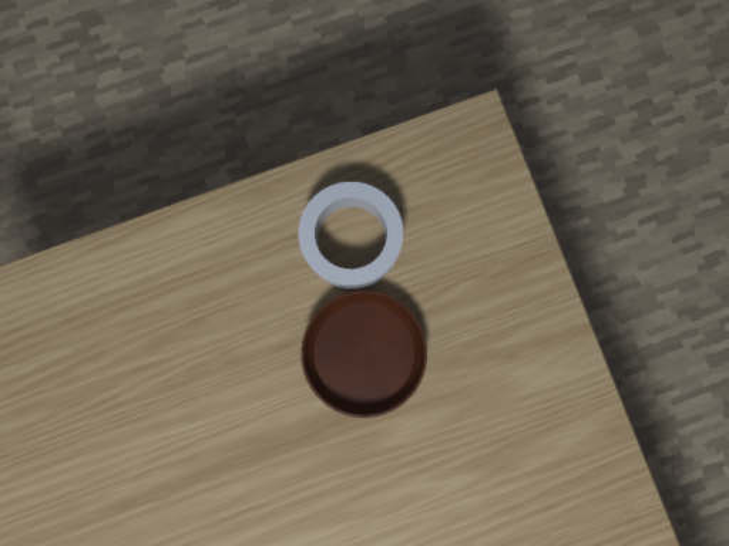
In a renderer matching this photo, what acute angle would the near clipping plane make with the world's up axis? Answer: 84°
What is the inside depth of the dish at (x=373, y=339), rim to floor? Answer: 0.9 in
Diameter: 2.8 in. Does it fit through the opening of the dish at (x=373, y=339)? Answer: yes
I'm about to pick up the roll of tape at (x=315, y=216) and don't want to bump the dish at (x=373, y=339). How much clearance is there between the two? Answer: 0.2 in
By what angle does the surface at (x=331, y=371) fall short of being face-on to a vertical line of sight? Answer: 0°
